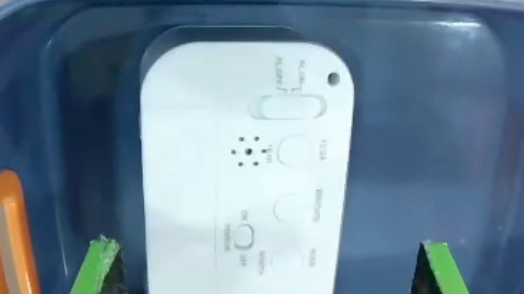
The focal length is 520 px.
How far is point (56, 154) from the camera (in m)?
0.207
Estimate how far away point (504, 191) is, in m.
0.254
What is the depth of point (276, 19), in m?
0.210
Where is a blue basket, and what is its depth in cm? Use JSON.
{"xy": [500, 107], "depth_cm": 24.0}
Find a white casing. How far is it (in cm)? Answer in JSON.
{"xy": [243, 237], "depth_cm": 17.4}
